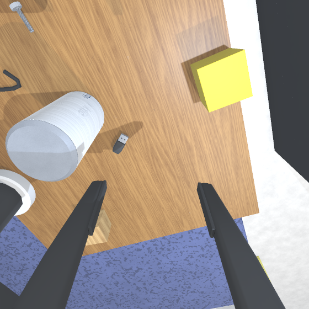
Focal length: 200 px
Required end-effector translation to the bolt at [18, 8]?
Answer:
15.0 centimetres to the left; 11.5 centimetres up; 17.0 centimetres forward.
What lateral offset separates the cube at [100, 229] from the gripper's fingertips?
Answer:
9.1 centimetres to the left.
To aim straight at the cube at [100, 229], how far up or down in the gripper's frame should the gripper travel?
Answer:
20.3 centimetres down.
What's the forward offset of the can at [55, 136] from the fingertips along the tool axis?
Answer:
Approximately 5.3 centimetres.
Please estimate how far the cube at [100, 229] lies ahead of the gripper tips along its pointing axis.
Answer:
Approximately 13.1 centimetres.
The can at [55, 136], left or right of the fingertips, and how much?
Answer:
8.5 centimetres to the left.
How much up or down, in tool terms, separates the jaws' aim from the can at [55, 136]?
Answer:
1.2 centimetres up.
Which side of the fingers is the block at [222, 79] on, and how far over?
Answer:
7.6 centimetres to the right.
